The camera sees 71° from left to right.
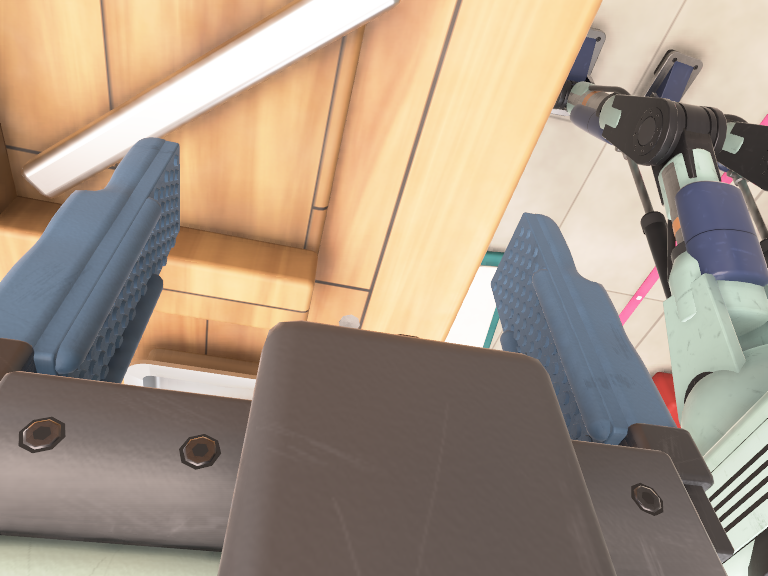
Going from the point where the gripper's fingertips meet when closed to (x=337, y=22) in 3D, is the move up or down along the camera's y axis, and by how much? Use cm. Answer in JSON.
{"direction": "up", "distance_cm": 10.8}

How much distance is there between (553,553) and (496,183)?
1.076 feet

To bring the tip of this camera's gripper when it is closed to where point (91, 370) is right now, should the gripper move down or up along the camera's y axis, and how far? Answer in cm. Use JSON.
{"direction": "down", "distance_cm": 3.5}

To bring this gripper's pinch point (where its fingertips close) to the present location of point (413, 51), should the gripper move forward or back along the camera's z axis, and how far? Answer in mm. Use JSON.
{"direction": "forward", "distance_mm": 141}

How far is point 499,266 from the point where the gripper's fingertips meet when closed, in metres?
0.048

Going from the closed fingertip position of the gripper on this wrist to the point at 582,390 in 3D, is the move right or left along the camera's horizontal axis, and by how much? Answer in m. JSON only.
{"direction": "right", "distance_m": 0.049}

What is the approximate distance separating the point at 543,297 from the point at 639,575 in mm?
70

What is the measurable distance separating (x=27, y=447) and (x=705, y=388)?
1.857 feet

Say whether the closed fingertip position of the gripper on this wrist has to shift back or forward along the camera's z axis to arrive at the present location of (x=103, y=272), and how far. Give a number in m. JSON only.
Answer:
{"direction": "back", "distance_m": 0.058}

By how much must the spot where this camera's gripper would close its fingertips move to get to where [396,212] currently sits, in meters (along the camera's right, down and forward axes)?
(0.018, -0.031, 0.210)

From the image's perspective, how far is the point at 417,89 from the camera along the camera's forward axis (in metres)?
0.312

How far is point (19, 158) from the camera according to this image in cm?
32.5

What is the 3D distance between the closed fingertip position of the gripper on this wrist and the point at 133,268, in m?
0.062

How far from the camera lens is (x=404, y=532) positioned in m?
0.041

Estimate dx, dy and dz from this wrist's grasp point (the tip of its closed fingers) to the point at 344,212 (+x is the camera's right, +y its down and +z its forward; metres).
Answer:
(-0.017, -0.031, 0.210)

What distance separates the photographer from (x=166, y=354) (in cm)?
44.7

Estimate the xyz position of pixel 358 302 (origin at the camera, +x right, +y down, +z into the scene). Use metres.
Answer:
(-0.020, 0.011, 0.421)

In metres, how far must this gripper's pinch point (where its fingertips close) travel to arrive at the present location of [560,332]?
0.068

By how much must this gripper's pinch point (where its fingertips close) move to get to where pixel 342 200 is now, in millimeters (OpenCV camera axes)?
(-18, -39, 204)

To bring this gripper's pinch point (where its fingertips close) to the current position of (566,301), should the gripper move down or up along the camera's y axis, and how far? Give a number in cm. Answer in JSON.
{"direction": "down", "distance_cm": 2.3}
